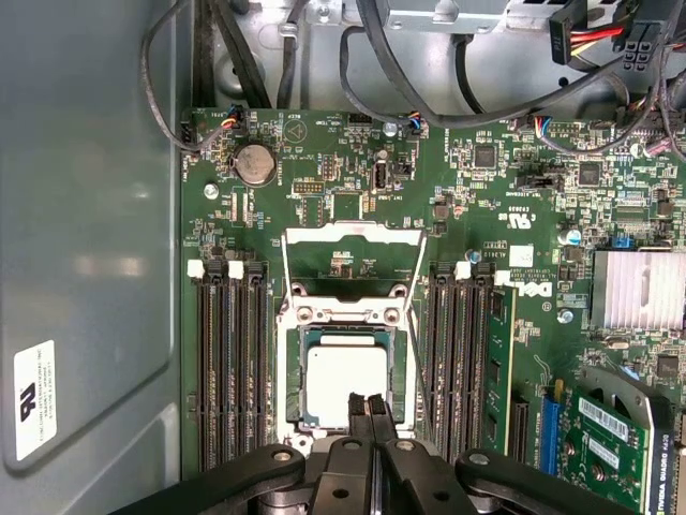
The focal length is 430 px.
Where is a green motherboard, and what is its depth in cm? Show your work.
Position in the image: (348, 251)
Edges: (181, 298), (670, 320)
Apparent size = sqrt((670 - 181)^2 + (320 - 298)^2) = 489 px
True size: about 26.8 cm
Distance from the camera = focal length * true size / apparent size = 430 * 26.8 / 489 = 23.6 cm
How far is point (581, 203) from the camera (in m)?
0.234
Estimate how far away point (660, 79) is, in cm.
21.7
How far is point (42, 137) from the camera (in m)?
0.125
